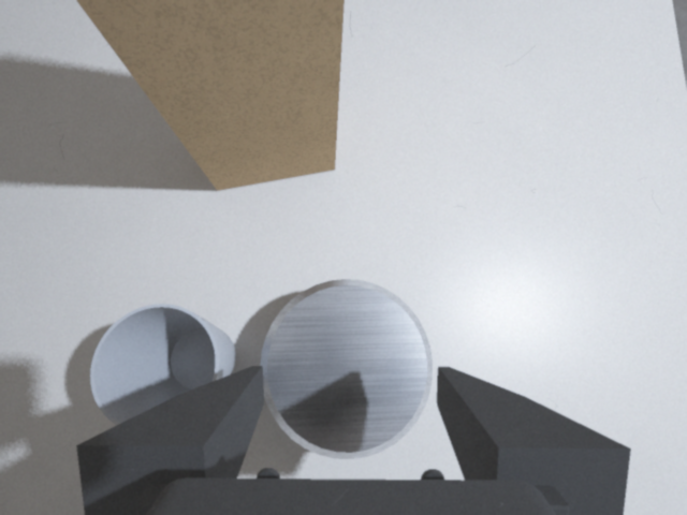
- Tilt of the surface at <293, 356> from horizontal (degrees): 0°
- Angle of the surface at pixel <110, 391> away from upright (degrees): 6°
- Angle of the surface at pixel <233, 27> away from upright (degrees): 0°
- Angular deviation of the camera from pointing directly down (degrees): 13°
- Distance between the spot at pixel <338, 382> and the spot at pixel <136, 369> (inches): 3.8 inches
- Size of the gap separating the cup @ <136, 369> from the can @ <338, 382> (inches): 0.6 inches
